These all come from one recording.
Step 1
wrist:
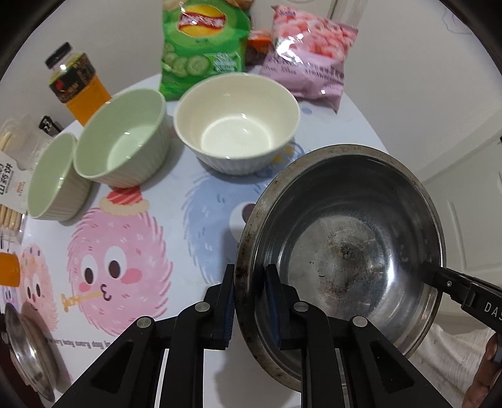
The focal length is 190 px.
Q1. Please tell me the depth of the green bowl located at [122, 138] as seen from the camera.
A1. The camera is 24.0 cm from the green bowl located at [122, 138].

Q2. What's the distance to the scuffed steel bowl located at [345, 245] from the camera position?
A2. It's 15.7 cm away.

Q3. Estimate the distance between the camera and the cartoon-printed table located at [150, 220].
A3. About 21.4 cm from the camera.

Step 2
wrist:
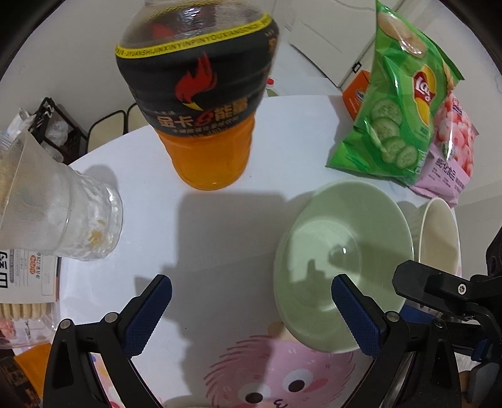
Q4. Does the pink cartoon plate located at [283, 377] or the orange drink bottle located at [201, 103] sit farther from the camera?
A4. The pink cartoon plate sits farther back.

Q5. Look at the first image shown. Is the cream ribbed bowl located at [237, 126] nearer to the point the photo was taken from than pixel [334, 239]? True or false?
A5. false

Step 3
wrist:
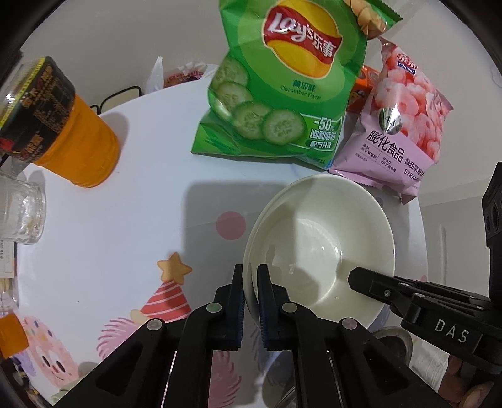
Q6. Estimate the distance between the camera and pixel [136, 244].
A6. I'd say 14.9 cm.

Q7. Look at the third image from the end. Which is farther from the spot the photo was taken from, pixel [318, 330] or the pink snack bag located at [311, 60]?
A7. The pink snack bag located at [311, 60] is more distant.

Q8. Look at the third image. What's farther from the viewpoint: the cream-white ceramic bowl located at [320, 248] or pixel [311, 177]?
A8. The cream-white ceramic bowl located at [320, 248] is further away.

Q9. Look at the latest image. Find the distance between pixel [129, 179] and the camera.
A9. 15.3 cm, roughly.

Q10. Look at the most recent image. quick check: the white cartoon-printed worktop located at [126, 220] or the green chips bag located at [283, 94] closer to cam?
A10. The green chips bag is nearer the lens.

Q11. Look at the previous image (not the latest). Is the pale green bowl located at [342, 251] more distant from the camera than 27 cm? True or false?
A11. false

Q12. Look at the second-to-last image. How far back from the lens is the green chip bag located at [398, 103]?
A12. Approximately 9.8 cm.

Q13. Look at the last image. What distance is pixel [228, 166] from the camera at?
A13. 16.9 cm, roughly.

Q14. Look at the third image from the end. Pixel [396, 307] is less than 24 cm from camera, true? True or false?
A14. true

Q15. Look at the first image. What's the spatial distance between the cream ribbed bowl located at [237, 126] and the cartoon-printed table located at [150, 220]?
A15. approx 17.0 cm

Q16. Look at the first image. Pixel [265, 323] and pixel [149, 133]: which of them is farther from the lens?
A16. Pixel [149, 133] is more distant.

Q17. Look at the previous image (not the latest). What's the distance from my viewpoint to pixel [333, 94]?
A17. Looks like 109.3 cm.

